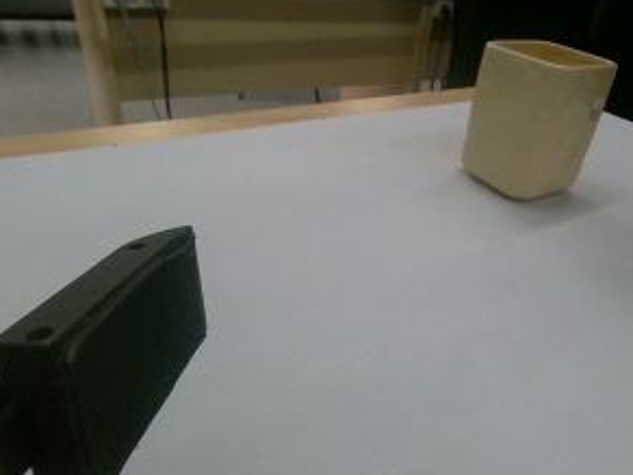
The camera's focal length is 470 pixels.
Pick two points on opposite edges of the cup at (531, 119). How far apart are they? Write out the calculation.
Actual size ≈ 9.9 cm
Edges: (473, 100), (590, 139)
Size in the image = √((590 − 473)² + (139 − 100)²) = 123 px
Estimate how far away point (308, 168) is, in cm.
39.8
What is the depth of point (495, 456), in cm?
19.5
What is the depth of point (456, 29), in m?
1.623
